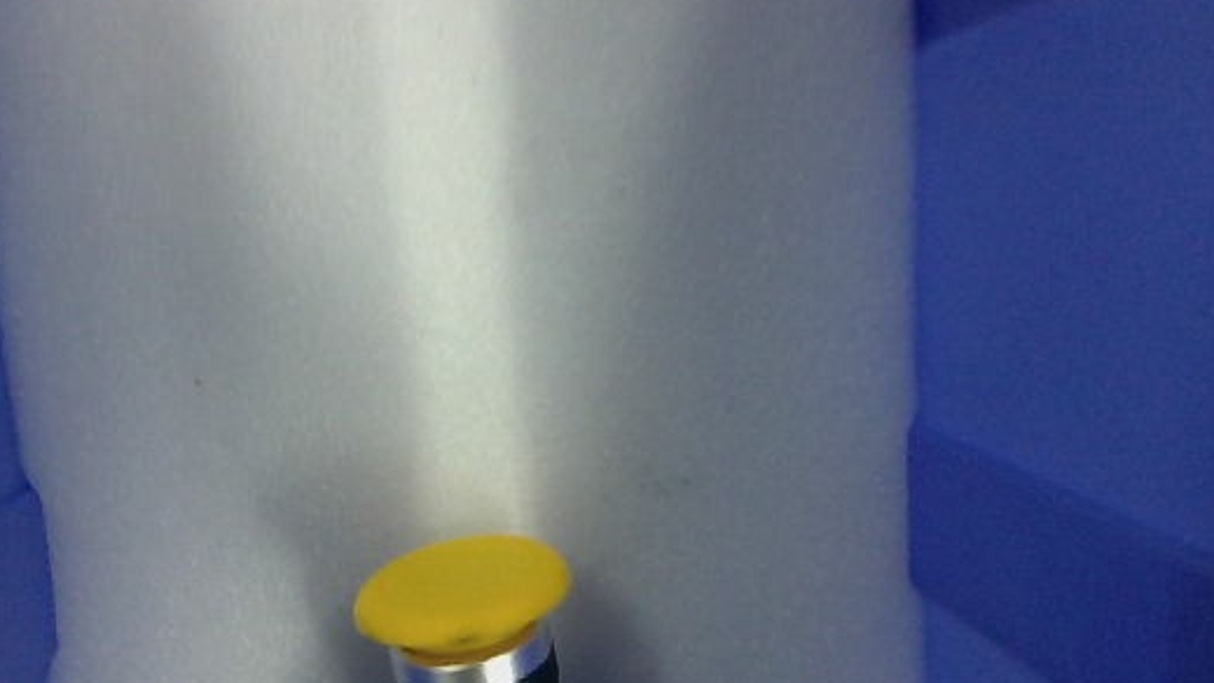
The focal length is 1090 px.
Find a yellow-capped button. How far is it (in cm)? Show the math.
Position in the image: (457, 599)
Endpoints: (356, 617), (569, 582)
Apparent size = √((569 - 356)² + (617 - 582)²) = 216 px
True size ≈ 3.8 cm
Depth = focal length × true size / apparent size = 1090 × 3.8 / 216 = 19.2 cm
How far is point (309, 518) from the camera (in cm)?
21.2
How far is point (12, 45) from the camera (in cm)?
19.5
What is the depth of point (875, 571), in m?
0.222
